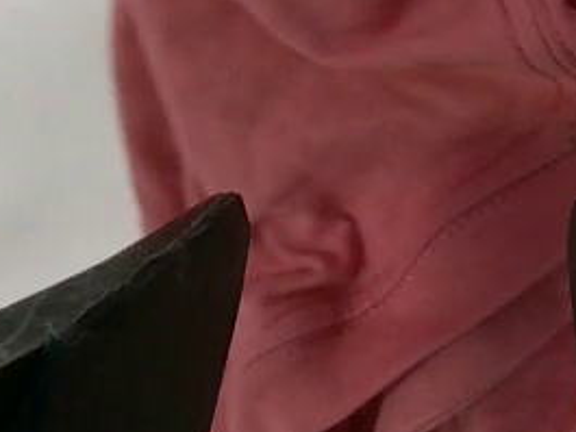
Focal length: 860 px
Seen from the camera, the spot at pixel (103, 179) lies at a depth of 10.9 inches.
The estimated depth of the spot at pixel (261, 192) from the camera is 7.7 inches.
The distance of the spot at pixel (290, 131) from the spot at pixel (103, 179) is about 4.2 inches.
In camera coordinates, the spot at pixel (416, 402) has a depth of 7.3 inches.
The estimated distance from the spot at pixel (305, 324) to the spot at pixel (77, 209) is 4.6 inches.
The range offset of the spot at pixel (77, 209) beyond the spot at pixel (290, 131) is 3.8 inches.
